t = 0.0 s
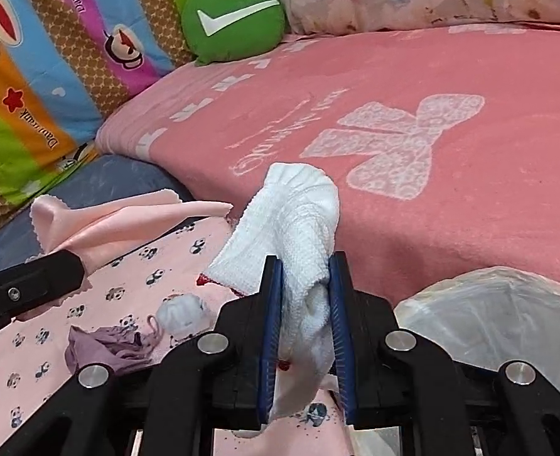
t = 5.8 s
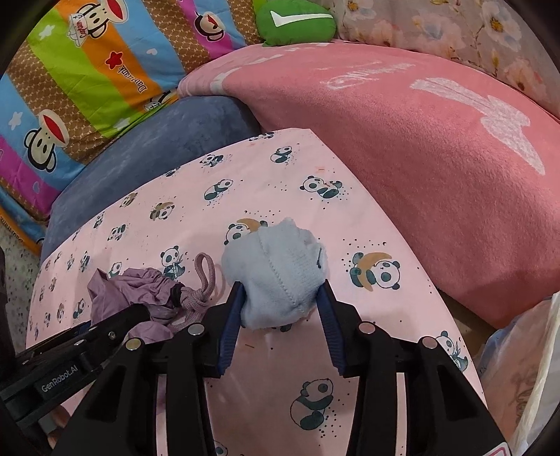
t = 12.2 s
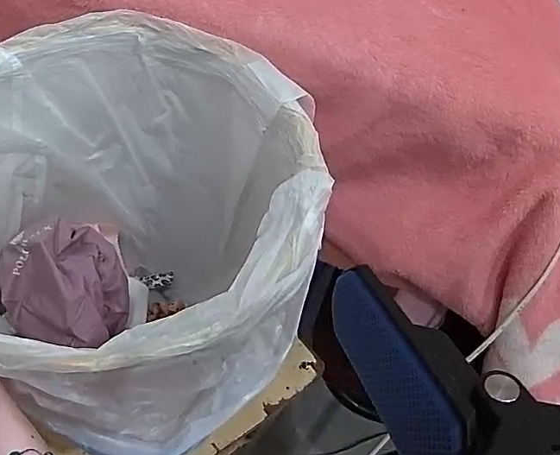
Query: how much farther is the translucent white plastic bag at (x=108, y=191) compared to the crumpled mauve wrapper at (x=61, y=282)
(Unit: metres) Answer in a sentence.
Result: The translucent white plastic bag at (x=108, y=191) sits deeper in the scene than the crumpled mauve wrapper at (x=61, y=282), by 0.110 m.
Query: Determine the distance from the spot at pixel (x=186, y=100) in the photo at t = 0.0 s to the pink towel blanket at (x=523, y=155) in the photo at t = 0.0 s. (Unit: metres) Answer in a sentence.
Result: The distance from the spot at pixel (x=186, y=100) in the photo at t = 0.0 s to the pink towel blanket at (x=523, y=155) in the photo at t = 0.0 s is 0.827 m.
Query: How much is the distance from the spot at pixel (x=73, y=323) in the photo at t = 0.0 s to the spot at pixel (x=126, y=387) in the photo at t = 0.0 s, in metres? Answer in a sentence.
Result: The Euclidean distance from the spot at pixel (x=73, y=323) in the photo at t = 0.0 s to the spot at pixel (x=126, y=387) in the photo at t = 0.0 s measures 0.515 m.
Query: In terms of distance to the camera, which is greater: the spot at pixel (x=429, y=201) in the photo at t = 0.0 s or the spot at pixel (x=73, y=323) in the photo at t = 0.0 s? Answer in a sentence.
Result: Comparing how far the spot at pixel (x=429, y=201) in the photo at t = 0.0 s and the spot at pixel (x=73, y=323) in the photo at t = 0.0 s are from the camera, the farther is the spot at pixel (x=73, y=323) in the photo at t = 0.0 s.
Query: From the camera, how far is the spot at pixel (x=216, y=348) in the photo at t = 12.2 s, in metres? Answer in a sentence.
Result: Seen from the camera, the spot at pixel (x=216, y=348) in the photo at t = 12.2 s lies at a depth of 0.226 m.
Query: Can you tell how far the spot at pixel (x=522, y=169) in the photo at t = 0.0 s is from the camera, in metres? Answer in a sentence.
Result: In camera coordinates, the spot at pixel (x=522, y=169) in the photo at t = 0.0 s has a depth of 0.383 m.
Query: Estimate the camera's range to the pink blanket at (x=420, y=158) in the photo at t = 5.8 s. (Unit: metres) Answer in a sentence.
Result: The pink blanket at (x=420, y=158) in the photo at t = 5.8 s lies at roughly 0.187 m from the camera.
